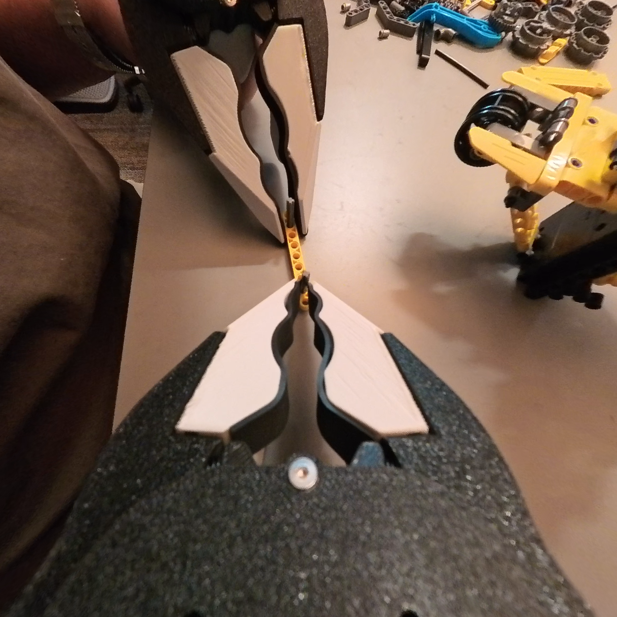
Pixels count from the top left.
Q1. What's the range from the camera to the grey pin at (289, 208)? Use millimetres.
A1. It's 161 mm away.

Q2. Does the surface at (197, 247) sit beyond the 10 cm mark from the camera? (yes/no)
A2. Yes

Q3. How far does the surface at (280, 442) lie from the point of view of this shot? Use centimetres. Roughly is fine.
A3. I'd say 14 cm.

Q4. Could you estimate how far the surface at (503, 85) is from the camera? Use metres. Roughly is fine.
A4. It's roughly 0.25 m from the lens.

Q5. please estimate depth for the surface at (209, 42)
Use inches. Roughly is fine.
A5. About 5 in.

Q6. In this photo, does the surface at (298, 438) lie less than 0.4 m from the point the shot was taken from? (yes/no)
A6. Yes

